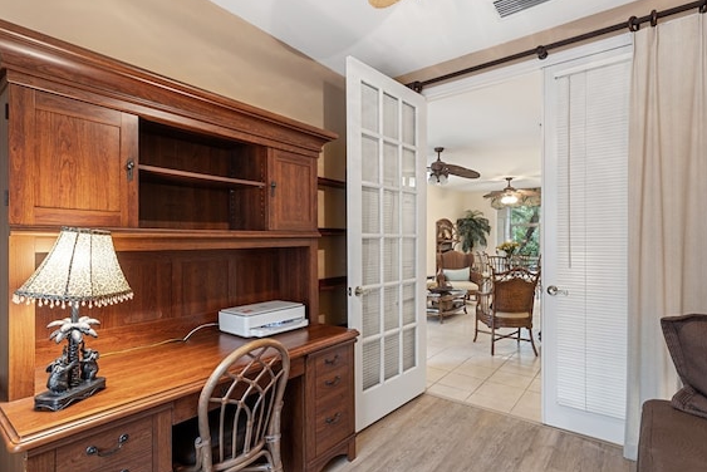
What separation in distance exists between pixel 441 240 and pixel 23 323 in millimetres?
8296

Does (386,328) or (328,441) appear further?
(386,328)

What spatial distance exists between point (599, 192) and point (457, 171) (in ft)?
10.3

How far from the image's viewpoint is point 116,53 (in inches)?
71.0

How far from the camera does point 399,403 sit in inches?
113

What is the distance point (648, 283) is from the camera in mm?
2108

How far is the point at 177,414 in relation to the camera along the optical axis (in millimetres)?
1390

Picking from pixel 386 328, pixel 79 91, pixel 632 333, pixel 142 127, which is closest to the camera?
pixel 79 91

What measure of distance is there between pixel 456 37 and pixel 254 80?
1.39 meters

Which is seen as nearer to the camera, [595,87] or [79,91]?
[79,91]

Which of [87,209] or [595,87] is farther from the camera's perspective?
[595,87]

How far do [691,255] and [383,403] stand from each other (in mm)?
1999

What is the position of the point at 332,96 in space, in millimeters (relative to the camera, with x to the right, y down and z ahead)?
(-168, -1101, 3037)

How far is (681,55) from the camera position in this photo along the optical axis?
2026mm

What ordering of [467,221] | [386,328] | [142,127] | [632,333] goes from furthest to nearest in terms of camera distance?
[467,221] → [386,328] → [632,333] → [142,127]

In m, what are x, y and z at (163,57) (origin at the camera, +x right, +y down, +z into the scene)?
(-0.97, -0.92, 1.98)

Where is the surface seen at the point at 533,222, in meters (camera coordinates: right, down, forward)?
(4.57, -0.33, 9.89)

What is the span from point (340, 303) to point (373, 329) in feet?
1.52

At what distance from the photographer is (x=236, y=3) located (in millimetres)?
2205

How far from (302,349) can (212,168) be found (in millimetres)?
1103

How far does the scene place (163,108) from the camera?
164 cm

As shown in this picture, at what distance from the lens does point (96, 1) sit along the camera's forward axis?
68.5 inches

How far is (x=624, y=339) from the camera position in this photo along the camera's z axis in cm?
233
